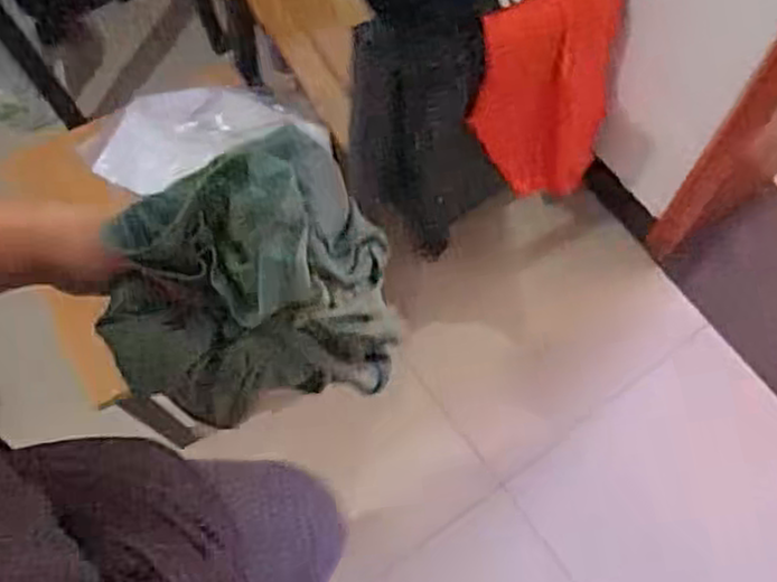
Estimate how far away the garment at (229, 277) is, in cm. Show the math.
Endpoints: (95, 324), (399, 324)
Real span ≈ 16.5 cm
Span in the image = 399 - 95 = 304 px
Focal length ≈ 820 px
Depth = focal length * real span / span in the image = 820 * 16.5 / 304 = 44.5 cm
